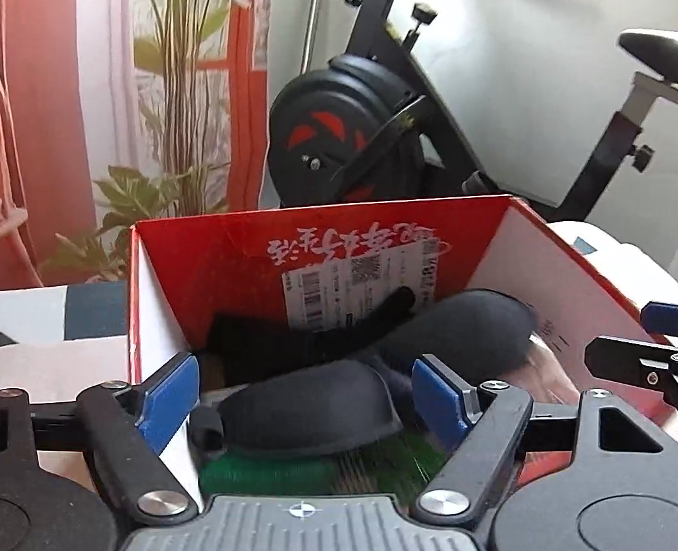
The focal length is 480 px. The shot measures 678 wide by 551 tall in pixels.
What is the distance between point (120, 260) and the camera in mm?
712

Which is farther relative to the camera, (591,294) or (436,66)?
(436,66)

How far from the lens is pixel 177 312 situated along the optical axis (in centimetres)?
31.3

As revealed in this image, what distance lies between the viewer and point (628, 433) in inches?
3.08

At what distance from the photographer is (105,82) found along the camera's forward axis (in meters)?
0.55

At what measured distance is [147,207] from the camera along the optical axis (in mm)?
707

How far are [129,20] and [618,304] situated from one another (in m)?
0.64

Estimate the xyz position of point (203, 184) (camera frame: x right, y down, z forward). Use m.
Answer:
(-0.230, -0.153, 0.781)

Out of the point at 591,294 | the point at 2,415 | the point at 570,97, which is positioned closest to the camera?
the point at 2,415

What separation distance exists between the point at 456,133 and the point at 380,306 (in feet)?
1.96

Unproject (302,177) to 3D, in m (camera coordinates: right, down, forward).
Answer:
(-0.081, -0.223, 1.074)

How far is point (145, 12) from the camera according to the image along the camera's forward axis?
1.785ft

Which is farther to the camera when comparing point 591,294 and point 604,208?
point 604,208

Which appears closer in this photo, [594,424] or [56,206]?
[594,424]

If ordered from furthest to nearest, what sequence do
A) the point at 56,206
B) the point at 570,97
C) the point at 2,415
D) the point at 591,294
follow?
the point at 570,97 → the point at 56,206 → the point at 591,294 → the point at 2,415

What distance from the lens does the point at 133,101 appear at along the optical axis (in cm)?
60.3

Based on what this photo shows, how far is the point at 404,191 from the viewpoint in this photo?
0.98m

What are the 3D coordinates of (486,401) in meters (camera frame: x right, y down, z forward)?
(0.033, 0.028, 0.100)

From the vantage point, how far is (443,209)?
0.34 meters

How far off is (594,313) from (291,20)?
108.9 centimetres

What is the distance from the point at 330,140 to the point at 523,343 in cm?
79.1

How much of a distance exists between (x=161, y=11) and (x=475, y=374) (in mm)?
607

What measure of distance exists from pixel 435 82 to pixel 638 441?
114.3cm
